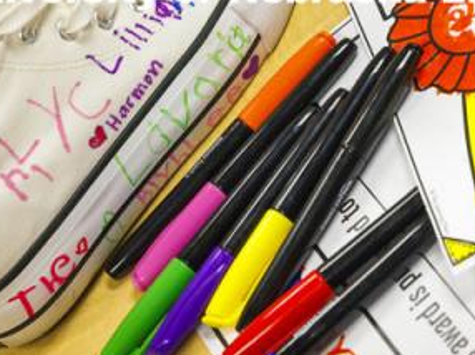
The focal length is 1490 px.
The longest side of the yellow marker cap at (248, 271) is approximately 5 cm.
The yellow marker cap at (248, 271) appears at a camera distance of 59 cm.
